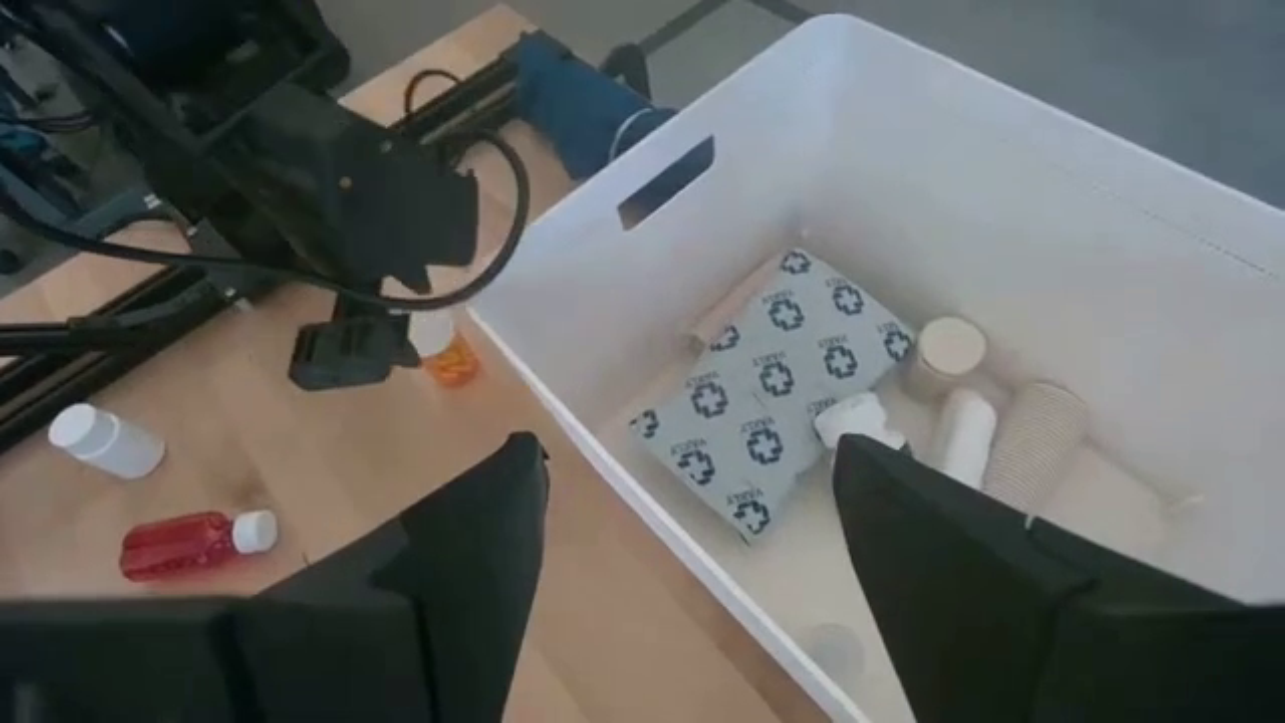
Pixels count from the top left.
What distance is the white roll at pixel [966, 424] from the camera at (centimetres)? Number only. 43
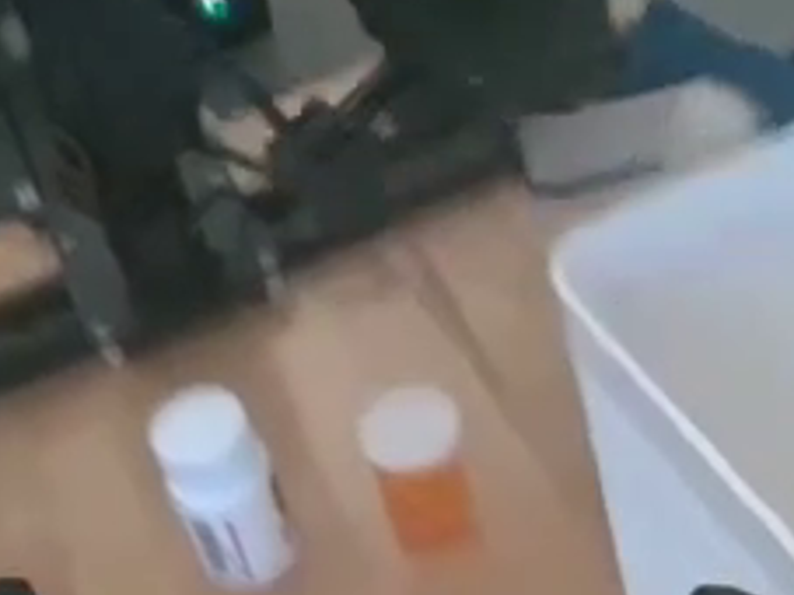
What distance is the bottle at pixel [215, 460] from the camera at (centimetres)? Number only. 50
